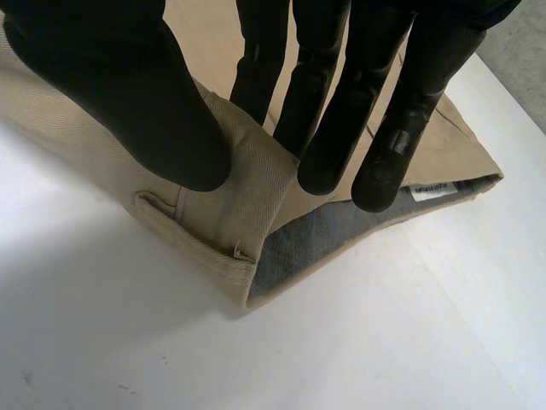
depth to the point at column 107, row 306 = 132 millimeters.
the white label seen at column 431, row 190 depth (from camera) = 290 millimeters.
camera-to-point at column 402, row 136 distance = 111 millimeters.
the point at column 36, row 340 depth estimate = 118 millimeters.
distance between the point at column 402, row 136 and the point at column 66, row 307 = 136 millimeters.
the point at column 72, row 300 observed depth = 128 millimeters.
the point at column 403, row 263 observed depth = 228 millimeters.
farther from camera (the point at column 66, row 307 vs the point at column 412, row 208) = The point at column 412, row 208.
